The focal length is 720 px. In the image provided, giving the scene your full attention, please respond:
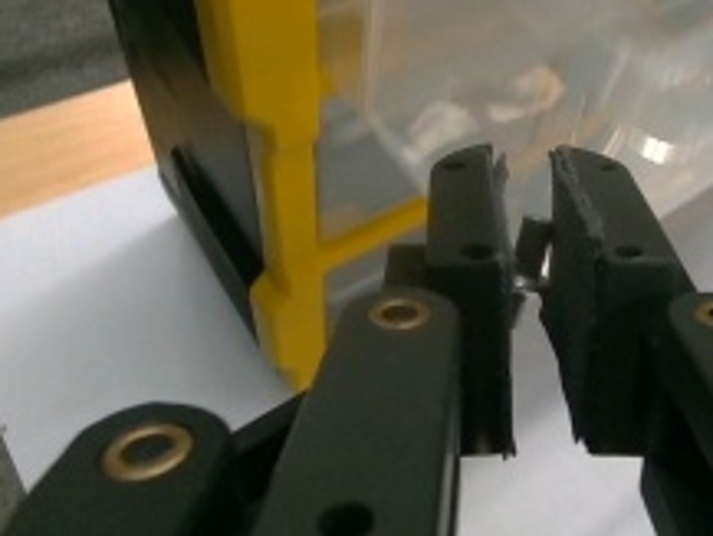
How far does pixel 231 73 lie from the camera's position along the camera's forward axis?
19.1cm

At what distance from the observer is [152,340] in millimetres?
404

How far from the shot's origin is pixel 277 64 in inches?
7.56

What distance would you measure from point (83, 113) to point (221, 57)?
0.372m

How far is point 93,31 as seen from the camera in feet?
5.007

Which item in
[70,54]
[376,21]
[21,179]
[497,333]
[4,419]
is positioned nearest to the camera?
[497,333]

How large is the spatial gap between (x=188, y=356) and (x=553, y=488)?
204mm

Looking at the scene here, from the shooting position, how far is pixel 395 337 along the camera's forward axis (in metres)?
0.078

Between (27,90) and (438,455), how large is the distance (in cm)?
152.7

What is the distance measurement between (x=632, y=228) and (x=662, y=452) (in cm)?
2.9

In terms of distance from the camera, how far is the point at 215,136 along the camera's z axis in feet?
0.856

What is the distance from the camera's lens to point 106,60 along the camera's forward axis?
1.479 m

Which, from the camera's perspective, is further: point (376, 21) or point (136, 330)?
point (136, 330)

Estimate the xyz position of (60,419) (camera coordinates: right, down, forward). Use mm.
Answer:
(-142, 75, 379)

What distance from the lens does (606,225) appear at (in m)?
0.092

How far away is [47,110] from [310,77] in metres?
0.381

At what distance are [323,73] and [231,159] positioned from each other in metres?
0.063

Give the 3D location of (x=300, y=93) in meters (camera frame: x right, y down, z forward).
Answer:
(-0.014, -0.048, 0.205)

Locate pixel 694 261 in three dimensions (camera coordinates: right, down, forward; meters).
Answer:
(0.222, -0.004, 0.439)

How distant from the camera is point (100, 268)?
1.410 feet

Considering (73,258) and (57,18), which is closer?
(73,258)

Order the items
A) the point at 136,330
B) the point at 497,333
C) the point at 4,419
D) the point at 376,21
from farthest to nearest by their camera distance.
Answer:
the point at 136,330 > the point at 4,419 > the point at 376,21 > the point at 497,333

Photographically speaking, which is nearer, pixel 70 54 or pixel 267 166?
pixel 267 166
